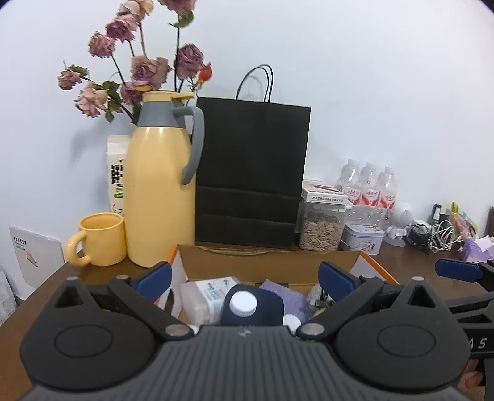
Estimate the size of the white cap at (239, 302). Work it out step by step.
True size ≈ 2.9 cm
Edges: (230, 299), (256, 308)
Size in the image = sqrt((256 - 230)^2 + (308 - 299)^2) = 28 px
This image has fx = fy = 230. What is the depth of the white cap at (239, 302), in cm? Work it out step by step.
Distance = focal length * true size / size in the image = 230 * 2.9 / 28 = 23.8 cm
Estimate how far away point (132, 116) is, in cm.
44.3
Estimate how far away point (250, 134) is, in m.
0.480
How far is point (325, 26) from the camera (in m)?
0.481
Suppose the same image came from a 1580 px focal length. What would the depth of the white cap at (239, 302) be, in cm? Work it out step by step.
Distance = focal length * true size / size in the image = 1580 * 2.9 / 28 = 163.6 cm
